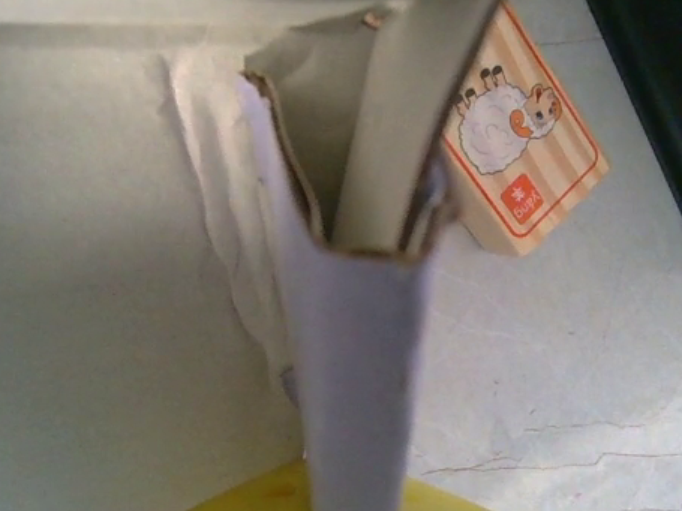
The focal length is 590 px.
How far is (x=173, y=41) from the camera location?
108mm

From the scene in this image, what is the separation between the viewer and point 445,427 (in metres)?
0.135

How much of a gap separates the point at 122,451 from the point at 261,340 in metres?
0.034

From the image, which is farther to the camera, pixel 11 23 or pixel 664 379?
pixel 664 379

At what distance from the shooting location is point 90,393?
109 millimetres

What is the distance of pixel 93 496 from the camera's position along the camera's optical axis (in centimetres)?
11.1

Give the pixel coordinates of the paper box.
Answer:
(360,346)

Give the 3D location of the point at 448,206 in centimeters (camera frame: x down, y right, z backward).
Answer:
(-1.0, 2.3, -12.6)

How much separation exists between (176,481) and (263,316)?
3.7cm

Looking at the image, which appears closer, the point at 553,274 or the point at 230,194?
the point at 230,194

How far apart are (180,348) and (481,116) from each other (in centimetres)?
7.3

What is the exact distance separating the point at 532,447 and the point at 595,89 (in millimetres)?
87

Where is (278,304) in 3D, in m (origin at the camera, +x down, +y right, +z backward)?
(0.010, -0.013, -0.118)

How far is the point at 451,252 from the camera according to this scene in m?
0.131

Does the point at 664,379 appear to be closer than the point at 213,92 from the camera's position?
No

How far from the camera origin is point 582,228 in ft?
0.465

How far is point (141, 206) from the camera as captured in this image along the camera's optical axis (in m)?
0.109

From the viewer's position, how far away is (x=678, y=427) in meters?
0.158
